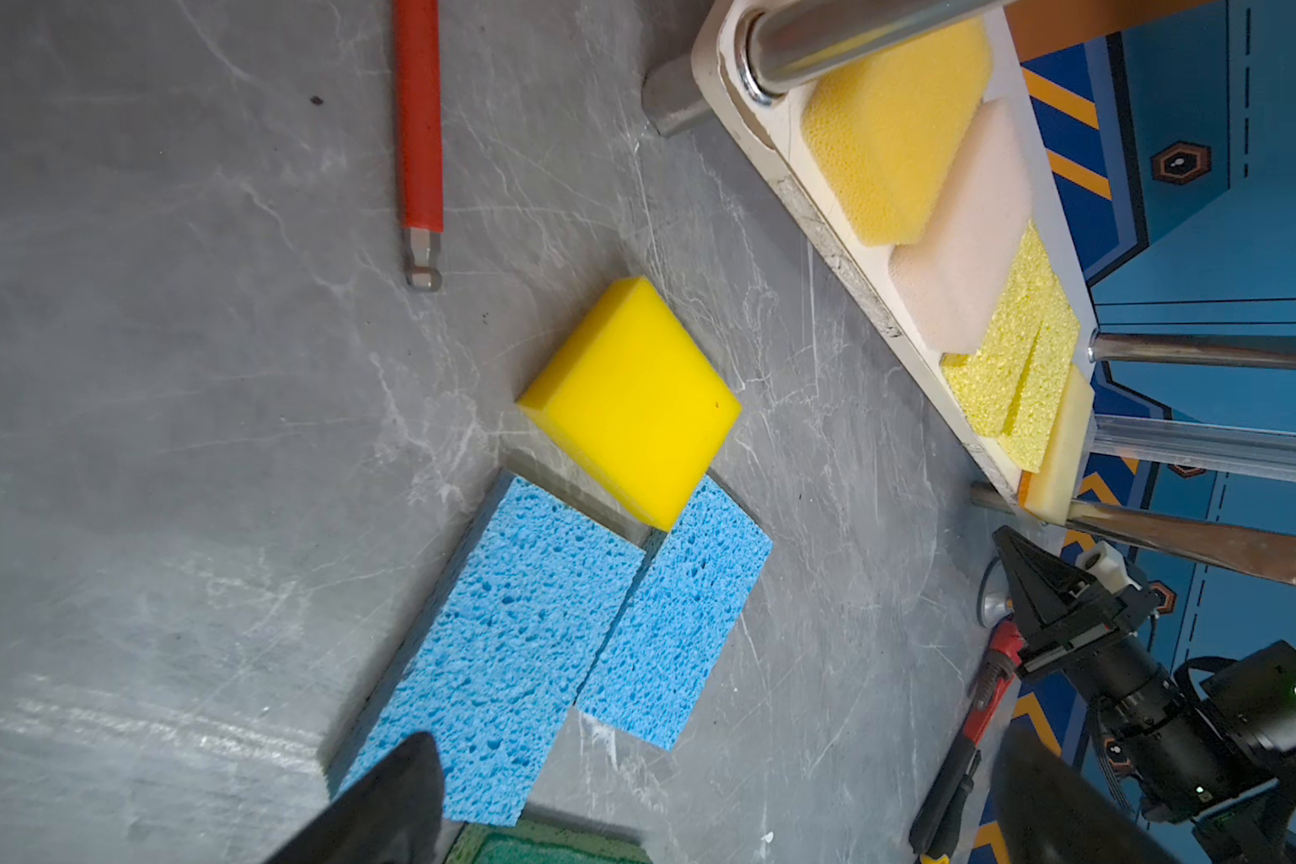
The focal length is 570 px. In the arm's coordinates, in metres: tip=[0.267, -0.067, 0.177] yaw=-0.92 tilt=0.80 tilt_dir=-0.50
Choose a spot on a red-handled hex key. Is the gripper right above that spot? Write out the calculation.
Red-handled hex key: at (417, 110)
Spot straight below the gripper: (409, 527)
Offset right in the image ≈ 0.010 m
Offset up in the image ≈ 0.134 m
Image right, in the arm's axes = (cos(yaw), sin(yaw)) = (cos(-0.92), sin(-0.92)) = (0.606, -0.796)
Image up, in the arm's axes = (-sin(yaw), cos(yaw)) = (0.796, 0.606)
Move = offset right × image right + offset up × image up = 0.010 × (0.606, -0.796) + 0.134 × (0.796, 0.606) = (0.113, 0.073) m
Target = tip + move = (0.267, -0.067) + (0.113, 0.073) = (0.380, 0.006) m
Distance to move = √(0.113² + 0.073²) = 0.135 m
Lined up (within 0.02 m)? 0.135 ≥ 0.02, so no
